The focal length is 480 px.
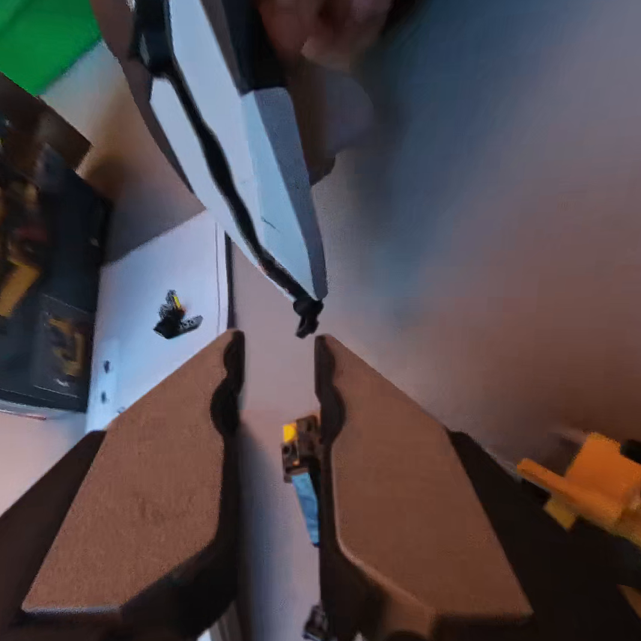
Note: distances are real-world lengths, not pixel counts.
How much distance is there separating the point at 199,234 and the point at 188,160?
0.078 meters

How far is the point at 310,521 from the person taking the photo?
0.171 m

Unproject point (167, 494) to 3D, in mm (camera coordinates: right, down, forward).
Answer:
(-26, 29, 76)

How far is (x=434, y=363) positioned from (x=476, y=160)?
81 millimetres

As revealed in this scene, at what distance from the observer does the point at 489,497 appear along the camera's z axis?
80 millimetres

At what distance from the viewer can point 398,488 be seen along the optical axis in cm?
8.0

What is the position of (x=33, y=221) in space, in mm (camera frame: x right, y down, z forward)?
(-160, -52, 264)

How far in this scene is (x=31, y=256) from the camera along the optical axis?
25.8 cm

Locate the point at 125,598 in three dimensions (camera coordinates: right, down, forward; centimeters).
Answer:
(-2.6, 3.7, 5.8)

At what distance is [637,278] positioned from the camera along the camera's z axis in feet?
0.516

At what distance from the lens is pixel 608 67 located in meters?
0.187

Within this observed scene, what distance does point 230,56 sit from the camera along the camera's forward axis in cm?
14.2

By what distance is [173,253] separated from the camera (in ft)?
0.891

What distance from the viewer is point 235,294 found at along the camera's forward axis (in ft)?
0.787
